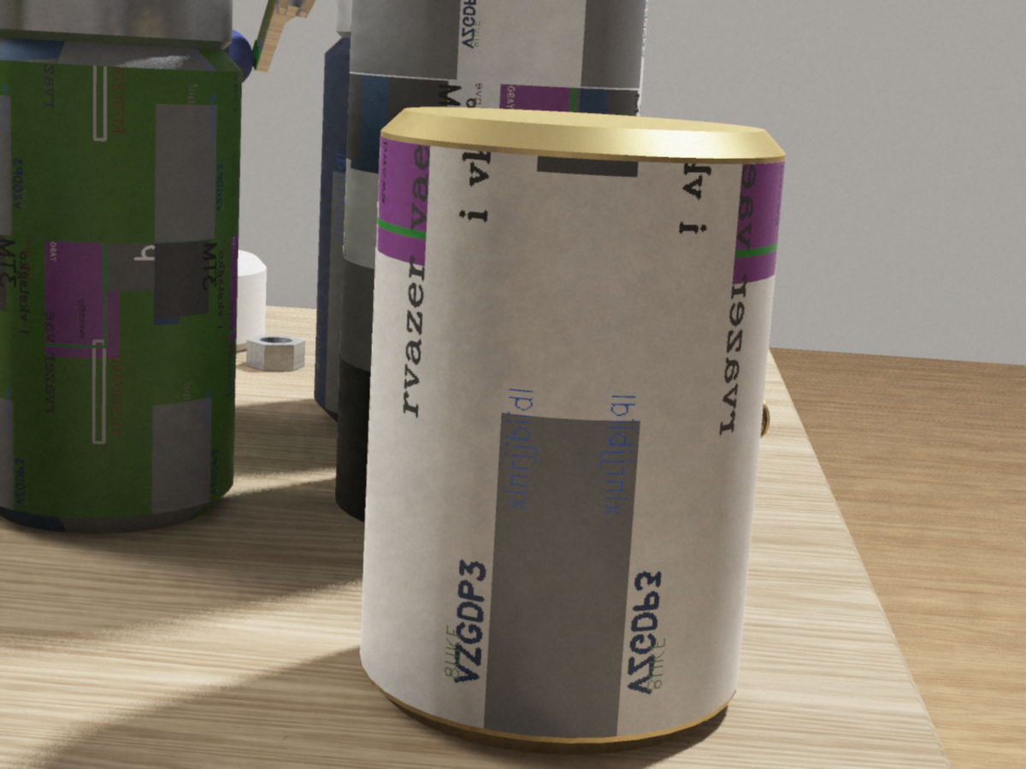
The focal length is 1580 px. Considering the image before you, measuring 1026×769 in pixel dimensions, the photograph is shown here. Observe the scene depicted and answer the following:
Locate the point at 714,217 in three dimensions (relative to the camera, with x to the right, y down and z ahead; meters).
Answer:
(0.034, -0.028, 0.263)

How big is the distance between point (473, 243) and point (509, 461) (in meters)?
0.037

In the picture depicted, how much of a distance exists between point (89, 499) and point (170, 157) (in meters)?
0.084

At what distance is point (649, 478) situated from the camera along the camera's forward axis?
0.268 meters

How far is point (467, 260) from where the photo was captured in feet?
0.864

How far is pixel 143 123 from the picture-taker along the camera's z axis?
0.365 metres

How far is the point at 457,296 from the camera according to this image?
0.265 metres

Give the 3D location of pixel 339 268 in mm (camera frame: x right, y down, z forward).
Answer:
(-54, -36, 495)

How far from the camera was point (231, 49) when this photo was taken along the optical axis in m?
1.091

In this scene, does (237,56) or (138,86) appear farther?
(237,56)

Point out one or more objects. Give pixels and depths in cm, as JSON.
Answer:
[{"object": "nut", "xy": [275, 353], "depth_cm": 59.0}]

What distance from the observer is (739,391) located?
0.277 metres

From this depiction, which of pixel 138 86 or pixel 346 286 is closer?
pixel 138 86

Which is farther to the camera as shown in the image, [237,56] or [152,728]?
[237,56]

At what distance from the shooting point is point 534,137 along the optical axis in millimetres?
257

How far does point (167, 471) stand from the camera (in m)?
0.386

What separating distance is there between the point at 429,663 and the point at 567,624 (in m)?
0.027

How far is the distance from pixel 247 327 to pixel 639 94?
262mm
